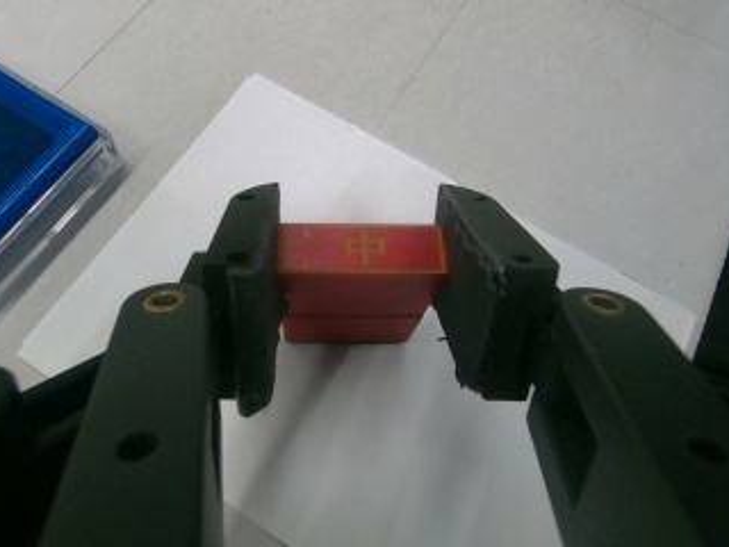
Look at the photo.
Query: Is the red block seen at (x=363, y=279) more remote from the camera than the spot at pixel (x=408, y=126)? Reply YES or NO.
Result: NO
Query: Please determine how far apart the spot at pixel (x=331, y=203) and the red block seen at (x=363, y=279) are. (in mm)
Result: 50 millimetres
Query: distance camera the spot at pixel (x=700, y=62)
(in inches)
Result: 7.1 inches
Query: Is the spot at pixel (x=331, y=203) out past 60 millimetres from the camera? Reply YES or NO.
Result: YES
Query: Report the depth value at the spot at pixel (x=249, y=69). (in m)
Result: 0.158 metres
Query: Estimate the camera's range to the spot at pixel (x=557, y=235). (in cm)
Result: 15.0 centimetres
